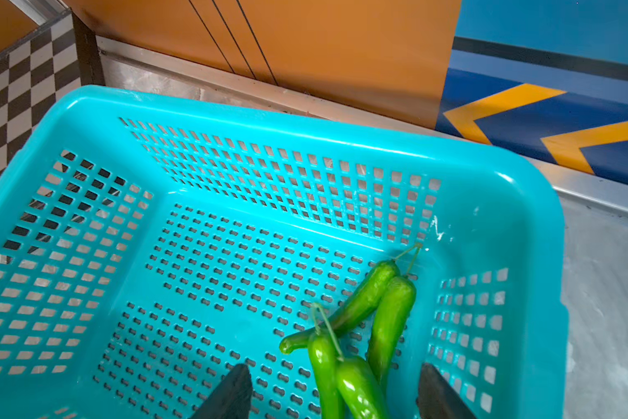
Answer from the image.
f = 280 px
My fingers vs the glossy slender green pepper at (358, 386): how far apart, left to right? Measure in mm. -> 15 to the right
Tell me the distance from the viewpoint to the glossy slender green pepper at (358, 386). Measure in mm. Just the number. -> 174
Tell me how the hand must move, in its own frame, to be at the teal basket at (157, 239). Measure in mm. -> 181 to the left, 55 down and 182 forward
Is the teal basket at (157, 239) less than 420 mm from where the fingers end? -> Yes.
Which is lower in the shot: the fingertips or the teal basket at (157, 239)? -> The fingertips.
